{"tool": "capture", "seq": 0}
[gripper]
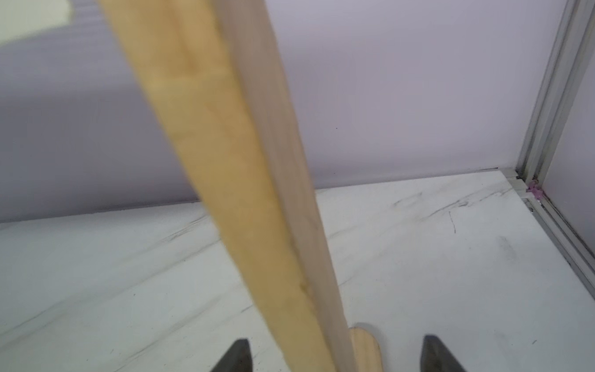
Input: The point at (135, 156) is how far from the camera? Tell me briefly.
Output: Estimated at 50.6 centimetres.
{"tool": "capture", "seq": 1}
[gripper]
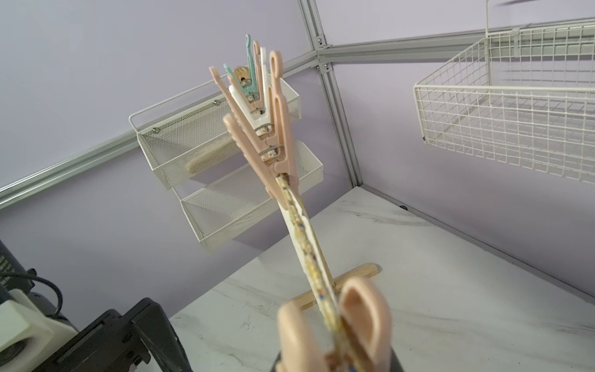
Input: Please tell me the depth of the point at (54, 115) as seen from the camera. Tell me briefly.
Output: Depth: 63.2 centimetres.
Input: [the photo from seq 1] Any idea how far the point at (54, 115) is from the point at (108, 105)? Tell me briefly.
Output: approx 9.0 centimetres
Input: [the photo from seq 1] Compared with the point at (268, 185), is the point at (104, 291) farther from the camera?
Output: yes
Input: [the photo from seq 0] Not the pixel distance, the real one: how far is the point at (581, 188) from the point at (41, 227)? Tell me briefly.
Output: I get 80.8 centimetres.
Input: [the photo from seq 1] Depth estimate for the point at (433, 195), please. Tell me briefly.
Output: Close to 68.9 centimetres.
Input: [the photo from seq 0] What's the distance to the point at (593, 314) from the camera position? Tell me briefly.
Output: Maybe 26.1 centimetres.
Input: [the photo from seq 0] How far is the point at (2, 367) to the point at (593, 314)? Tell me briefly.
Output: My estimate is 61.8 centimetres.
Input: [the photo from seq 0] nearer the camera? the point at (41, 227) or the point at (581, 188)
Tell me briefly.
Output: It's the point at (581, 188).
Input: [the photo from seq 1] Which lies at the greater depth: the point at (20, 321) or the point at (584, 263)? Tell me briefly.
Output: The point at (584, 263) is deeper.
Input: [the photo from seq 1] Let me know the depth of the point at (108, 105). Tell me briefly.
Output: Estimated at 66.2 centimetres.
